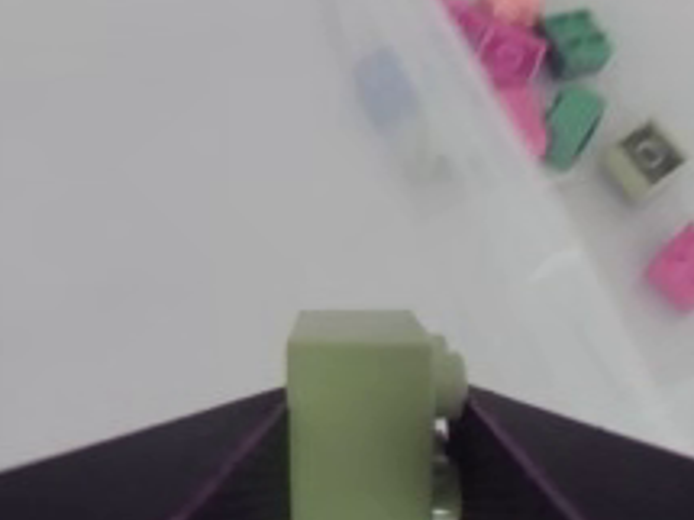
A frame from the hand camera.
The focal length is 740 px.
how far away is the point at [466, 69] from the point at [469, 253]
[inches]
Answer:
7in.
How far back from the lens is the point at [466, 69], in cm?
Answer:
17cm.
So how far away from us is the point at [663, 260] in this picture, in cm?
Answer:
32cm.
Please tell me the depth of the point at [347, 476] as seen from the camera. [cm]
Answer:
10cm.
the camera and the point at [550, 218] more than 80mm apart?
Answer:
Yep.
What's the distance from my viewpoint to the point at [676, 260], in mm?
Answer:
318mm.
